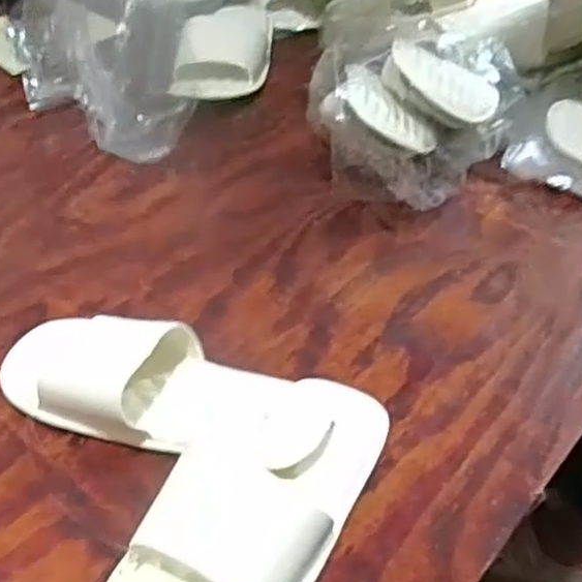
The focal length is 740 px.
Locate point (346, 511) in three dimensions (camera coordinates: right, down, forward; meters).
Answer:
(0.034, 0.137, 0.455)

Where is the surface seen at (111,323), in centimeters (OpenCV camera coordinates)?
(-13.2, 2.3, 52.7)

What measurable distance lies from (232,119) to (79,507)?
19.86 inches

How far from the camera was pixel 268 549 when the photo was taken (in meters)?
0.40

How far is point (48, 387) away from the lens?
484 millimetres

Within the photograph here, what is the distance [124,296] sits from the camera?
1.972 ft

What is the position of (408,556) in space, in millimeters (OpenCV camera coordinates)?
(70, 160, 442)

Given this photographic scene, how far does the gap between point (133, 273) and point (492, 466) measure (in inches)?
12.64

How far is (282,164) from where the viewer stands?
0.75 metres

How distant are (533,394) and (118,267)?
0.34 meters

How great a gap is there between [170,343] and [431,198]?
0.27 m

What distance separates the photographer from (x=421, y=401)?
0.53m

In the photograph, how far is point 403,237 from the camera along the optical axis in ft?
2.23

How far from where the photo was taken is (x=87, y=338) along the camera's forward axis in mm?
510

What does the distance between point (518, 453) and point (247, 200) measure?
0.34 m

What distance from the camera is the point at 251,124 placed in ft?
2.68

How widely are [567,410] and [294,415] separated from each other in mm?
192

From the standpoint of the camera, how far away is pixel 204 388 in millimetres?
512
